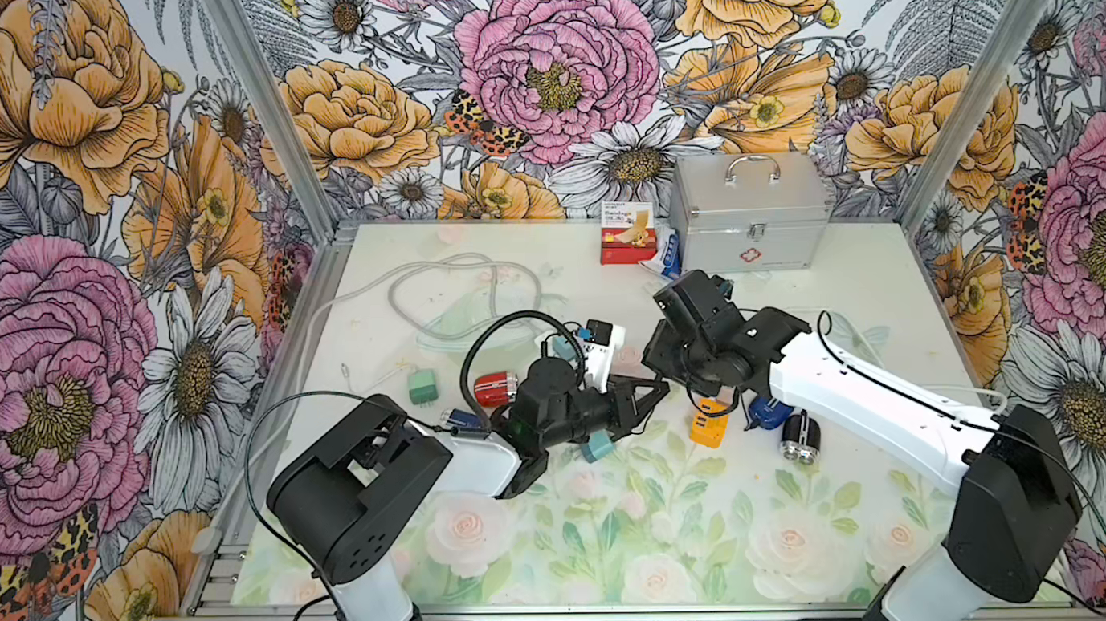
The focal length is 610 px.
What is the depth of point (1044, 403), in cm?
91.2
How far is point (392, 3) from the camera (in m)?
0.931
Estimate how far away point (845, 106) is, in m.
1.074
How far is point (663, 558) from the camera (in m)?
0.837
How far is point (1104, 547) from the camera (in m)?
0.807
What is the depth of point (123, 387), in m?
0.737
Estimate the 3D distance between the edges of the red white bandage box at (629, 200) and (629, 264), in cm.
14.0
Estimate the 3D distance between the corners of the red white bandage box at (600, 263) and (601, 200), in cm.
13.6
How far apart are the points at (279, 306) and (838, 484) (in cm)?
98.3
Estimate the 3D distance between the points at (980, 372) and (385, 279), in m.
1.079
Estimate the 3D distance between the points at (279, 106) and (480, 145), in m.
0.342
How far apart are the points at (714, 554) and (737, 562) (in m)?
0.032
